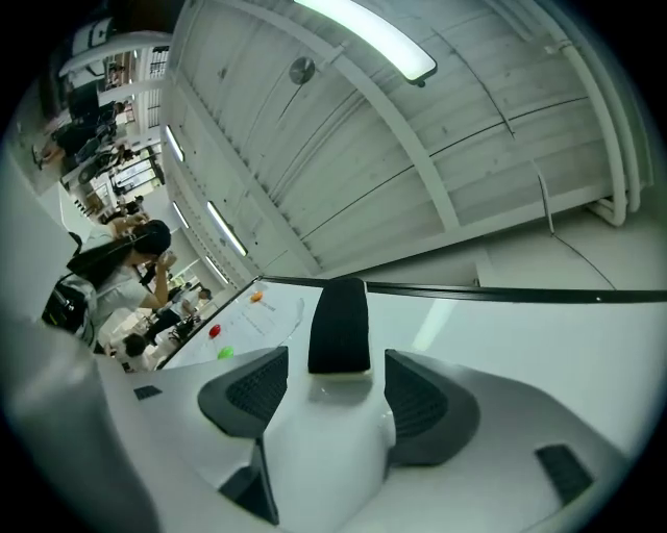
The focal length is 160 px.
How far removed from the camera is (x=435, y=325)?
0.442 feet

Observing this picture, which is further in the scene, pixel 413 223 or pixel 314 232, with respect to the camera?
pixel 314 232

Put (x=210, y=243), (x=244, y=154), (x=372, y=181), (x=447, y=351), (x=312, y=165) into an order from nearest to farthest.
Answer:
(x=447, y=351), (x=372, y=181), (x=312, y=165), (x=244, y=154), (x=210, y=243)

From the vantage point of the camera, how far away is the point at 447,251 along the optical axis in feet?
3.515

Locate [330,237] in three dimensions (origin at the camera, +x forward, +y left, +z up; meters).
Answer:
(1.843, 0.017, 0.387)

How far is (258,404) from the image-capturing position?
0.060 metres

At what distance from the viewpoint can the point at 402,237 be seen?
1.362 metres

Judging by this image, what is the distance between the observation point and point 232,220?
2.819 m

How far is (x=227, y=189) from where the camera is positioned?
2.330m

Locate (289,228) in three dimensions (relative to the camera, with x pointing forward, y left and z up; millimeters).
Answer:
(2063, 582, 571)

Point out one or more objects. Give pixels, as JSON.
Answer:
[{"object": "eraser", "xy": [340, 323]}]

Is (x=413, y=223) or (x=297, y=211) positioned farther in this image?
(x=297, y=211)

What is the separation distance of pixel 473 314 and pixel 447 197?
1051mm

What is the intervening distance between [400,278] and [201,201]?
14.380ft

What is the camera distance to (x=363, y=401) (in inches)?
4.06

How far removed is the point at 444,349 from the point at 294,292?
24.7cm

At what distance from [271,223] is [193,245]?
5.558 m

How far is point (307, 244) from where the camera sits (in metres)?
2.114
